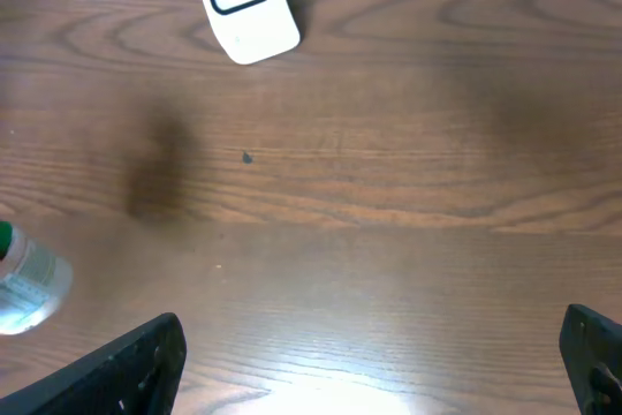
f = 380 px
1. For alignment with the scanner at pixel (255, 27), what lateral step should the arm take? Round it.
Left 13 centimetres
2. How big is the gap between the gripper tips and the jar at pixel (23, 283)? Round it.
31 centimetres
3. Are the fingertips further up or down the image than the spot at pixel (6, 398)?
Up
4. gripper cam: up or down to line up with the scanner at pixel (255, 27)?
Up
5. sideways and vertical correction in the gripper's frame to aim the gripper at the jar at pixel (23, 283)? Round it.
Left 25 centimetres, then down 9 centimetres
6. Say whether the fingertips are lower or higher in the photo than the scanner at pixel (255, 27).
Lower
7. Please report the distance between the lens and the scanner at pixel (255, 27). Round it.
42 centimetres
